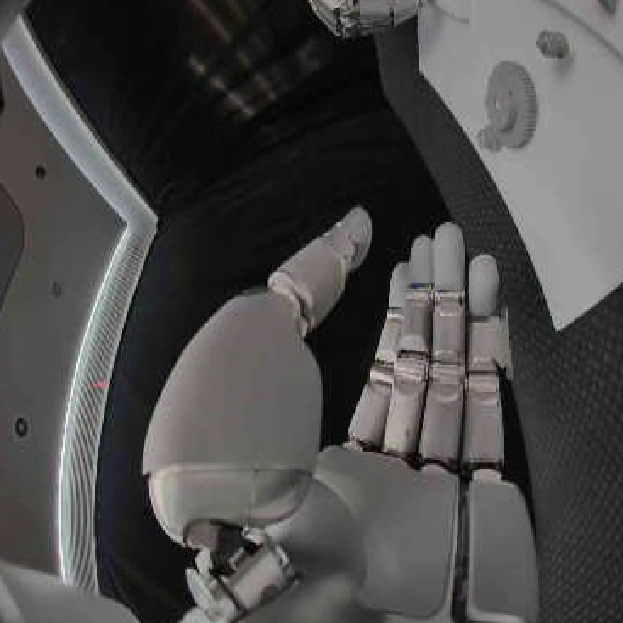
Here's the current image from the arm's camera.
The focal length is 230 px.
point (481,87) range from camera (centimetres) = 15.1
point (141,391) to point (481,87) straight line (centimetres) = 174.0
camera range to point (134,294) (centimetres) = 154.6
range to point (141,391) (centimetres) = 121.7
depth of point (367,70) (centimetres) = 98.2
